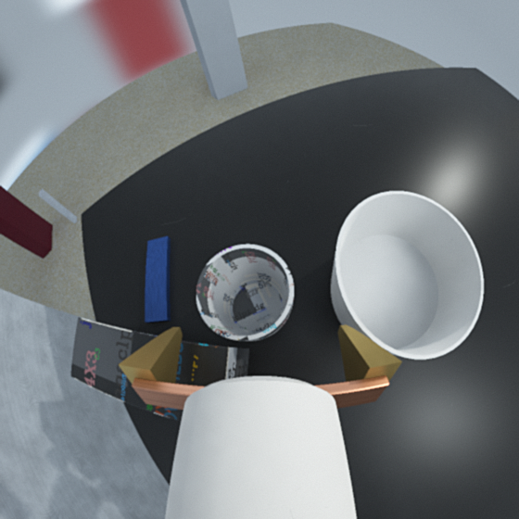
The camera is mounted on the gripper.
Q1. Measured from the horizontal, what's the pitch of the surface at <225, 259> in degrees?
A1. 89°

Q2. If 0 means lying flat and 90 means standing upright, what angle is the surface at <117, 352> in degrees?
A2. 0°

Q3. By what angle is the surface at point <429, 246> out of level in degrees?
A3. 84°

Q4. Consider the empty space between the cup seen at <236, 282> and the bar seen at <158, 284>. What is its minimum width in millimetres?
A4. 65 mm

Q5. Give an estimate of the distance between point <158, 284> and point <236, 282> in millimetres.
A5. 93 mm

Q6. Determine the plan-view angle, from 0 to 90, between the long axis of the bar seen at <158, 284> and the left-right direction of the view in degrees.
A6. 82°

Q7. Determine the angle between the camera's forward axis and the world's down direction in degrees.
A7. 24°

